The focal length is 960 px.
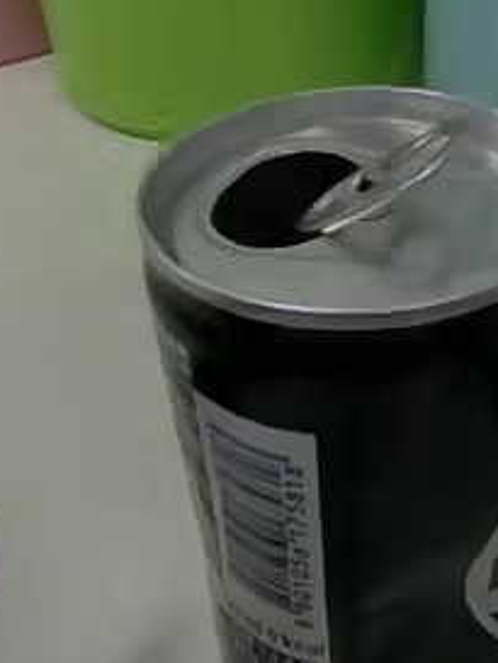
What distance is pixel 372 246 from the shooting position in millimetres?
106

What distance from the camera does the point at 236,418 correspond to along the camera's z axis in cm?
10.6

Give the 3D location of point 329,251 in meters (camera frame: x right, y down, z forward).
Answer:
(0.009, -0.009, 0.106)

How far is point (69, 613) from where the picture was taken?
193 mm

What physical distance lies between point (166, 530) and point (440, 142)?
0.116 m

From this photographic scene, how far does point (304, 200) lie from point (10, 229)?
0.210 m

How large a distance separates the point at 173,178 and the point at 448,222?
0.114 feet

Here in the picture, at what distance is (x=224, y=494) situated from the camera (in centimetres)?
11.7

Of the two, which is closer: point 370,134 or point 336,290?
point 336,290

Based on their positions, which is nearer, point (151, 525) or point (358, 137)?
point (358, 137)

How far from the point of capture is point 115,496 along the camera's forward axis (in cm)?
21.5

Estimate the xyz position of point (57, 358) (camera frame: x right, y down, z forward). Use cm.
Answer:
(-4.9, 0.6, 25.5)

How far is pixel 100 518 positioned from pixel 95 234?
116 millimetres

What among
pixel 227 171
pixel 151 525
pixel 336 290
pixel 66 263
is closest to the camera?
pixel 336 290

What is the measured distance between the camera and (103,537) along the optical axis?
20.7 cm

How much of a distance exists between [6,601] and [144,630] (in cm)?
2.9

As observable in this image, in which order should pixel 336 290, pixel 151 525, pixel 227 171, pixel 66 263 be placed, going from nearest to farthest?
pixel 336 290
pixel 227 171
pixel 151 525
pixel 66 263

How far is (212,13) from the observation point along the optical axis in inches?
12.19

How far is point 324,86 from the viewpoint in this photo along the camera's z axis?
333mm

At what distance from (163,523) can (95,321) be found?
2.99 inches

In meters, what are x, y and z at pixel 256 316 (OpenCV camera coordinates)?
(0.001, -0.002, 0.098)

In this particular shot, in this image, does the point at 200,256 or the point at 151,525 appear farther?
the point at 151,525

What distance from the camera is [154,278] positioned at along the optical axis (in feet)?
0.357
